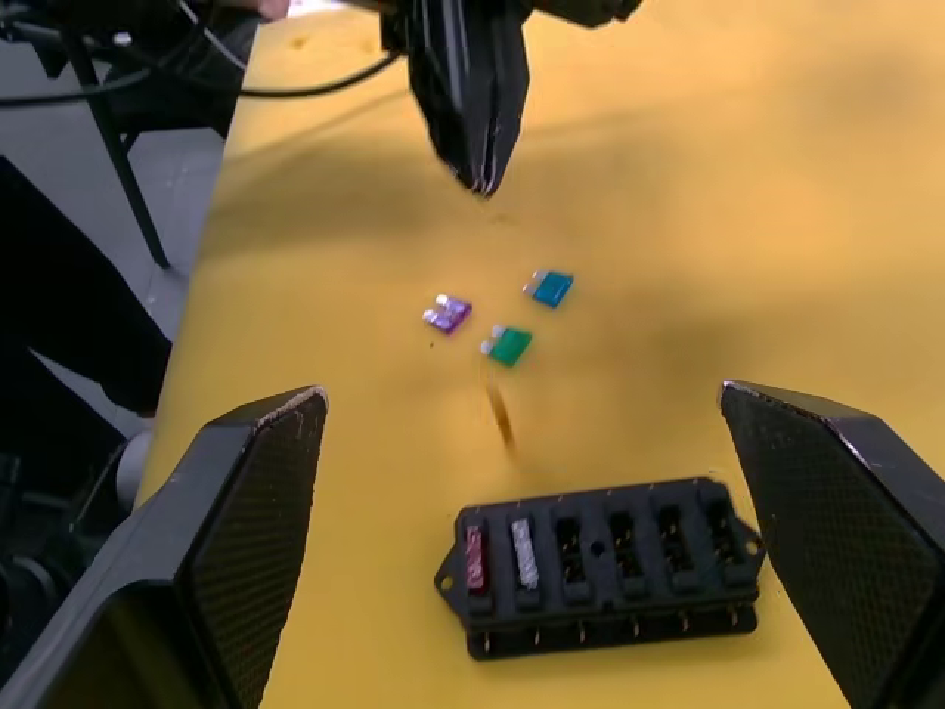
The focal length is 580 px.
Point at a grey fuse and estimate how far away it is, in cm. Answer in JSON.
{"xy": [524, 556], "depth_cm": 17.1}
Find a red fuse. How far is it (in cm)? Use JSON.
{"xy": [474, 559], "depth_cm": 17.3}
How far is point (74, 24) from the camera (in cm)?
26.8
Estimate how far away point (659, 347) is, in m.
0.239
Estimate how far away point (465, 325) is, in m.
0.260
